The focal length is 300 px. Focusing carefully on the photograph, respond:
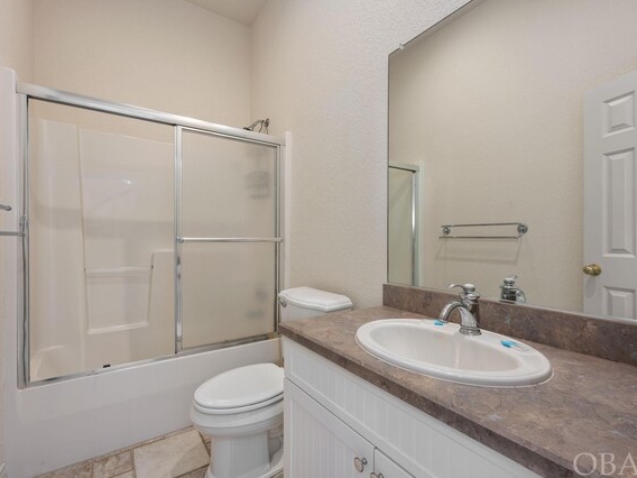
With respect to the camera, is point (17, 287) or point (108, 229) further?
point (108, 229)

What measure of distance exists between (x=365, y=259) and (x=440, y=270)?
15.2 inches

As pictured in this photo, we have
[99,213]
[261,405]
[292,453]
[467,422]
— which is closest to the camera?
[467,422]

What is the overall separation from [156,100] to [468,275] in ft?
8.05

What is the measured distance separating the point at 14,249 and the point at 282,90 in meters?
1.79

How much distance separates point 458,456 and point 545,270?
608 mm

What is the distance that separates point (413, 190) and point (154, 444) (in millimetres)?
1864

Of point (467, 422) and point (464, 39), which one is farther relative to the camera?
point (464, 39)

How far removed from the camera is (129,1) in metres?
2.14

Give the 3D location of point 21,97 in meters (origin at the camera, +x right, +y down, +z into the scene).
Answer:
(-1.34, -0.64, 1.30)

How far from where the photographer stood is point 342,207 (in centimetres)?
160

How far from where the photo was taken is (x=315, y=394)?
91 centimetres

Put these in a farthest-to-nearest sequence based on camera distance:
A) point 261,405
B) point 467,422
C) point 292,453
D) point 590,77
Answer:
1. point 261,405
2. point 292,453
3. point 590,77
4. point 467,422

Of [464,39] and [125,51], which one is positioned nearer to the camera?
[464,39]

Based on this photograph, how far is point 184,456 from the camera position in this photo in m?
1.51

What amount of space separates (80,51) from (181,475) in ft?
8.72

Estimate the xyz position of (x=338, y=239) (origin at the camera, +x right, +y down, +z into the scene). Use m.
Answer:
(0.10, 0.00, 1.63)

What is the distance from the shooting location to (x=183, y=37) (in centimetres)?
236

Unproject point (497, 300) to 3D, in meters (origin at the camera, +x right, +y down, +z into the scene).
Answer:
(0.57, 0.20, 0.98)

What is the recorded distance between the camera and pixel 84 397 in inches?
56.4

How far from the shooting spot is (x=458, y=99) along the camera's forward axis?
1.13 metres

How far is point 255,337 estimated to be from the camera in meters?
2.02

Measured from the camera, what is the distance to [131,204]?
81.0 inches
